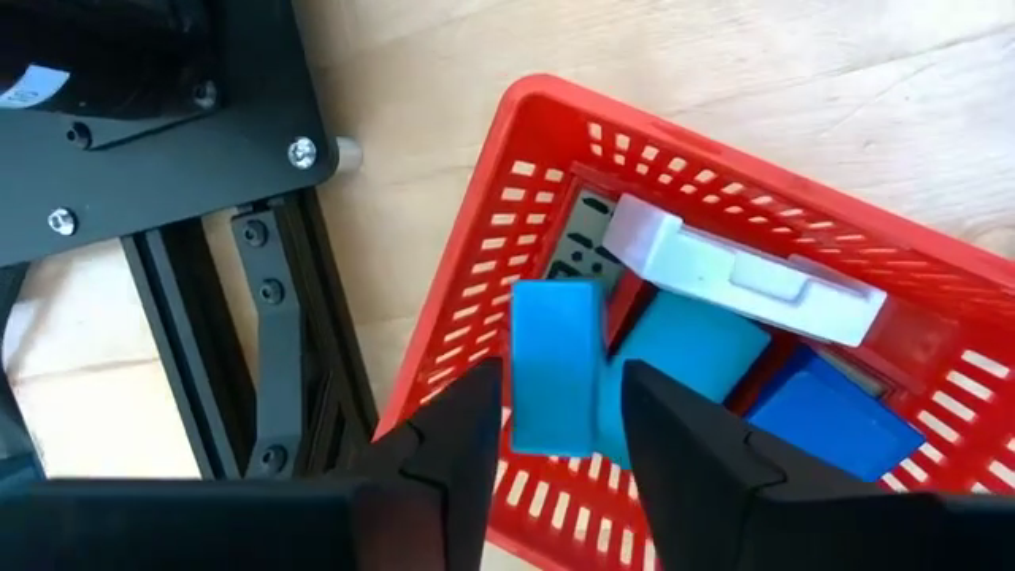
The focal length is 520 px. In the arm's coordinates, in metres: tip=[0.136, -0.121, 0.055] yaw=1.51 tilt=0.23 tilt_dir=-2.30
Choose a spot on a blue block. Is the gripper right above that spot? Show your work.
Blue block: at (554, 373)
Where the gripper would land: (559, 380)
Gap right in the picture ≈ 0.000 m
Gap up in the picture ≈ 0.004 m
Picture right, in the arm's axes = (cos(yaw), sin(yaw)) = (cos(1.51), sin(1.51)) = (0.061, 0.998)
Picture up, in the arm's axes = (-sin(yaw), cos(yaw)) = (-0.998, 0.061)
Move = gap right × picture right + gap up × picture up = 0.000 × (0.061, 0.998) + 0.004 × (-0.998, 0.061) = (-0.004, 0.000) m
Goal = tip + move = (0.136, -0.121) + (-0.004, 0.000) = (0.132, -0.121) m
Length of the move = √((-0.004)² + 0.000²) = 0.004 m
Lined up (within 0.02 m)? 0.004 < 0.02, so yes
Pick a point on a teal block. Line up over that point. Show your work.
Teal block: at (689, 349)
Where the gripper would land: (559, 380)
Gap right in the picture ≈ 0.032 m
Gap up in the picture ≈ -0.004 m
Picture right, in the arm's axes = (cos(yaw), sin(yaw)) = (cos(1.51), sin(1.51)) = (0.061, 0.998)
Picture up, in the arm's axes = (-sin(yaw), cos(yaw)) = (-0.998, 0.061)
Move = gap right × picture right + gap up × picture up = 0.032 × (0.061, 0.998) + (-0.004) × (-0.998, 0.061) = (0.006, 0.032) m
Goal = tip + move = (0.136, -0.121) + (0.006, 0.032) = (0.142, -0.089) m
Length of the move = √(0.006² + 0.032²) = 0.033 m
Lined up to begin with (within 0.02 m)? 0.033 ≥ 0.02, so no
